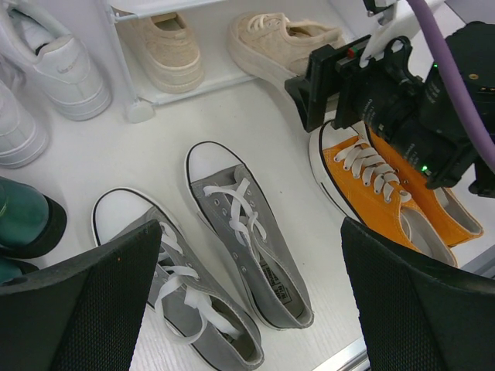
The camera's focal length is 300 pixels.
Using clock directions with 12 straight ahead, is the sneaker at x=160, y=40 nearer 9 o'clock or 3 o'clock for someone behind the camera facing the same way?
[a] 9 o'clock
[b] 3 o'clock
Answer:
a
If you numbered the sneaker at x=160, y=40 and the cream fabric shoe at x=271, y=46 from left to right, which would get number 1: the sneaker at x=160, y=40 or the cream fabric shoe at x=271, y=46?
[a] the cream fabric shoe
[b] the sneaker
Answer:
b
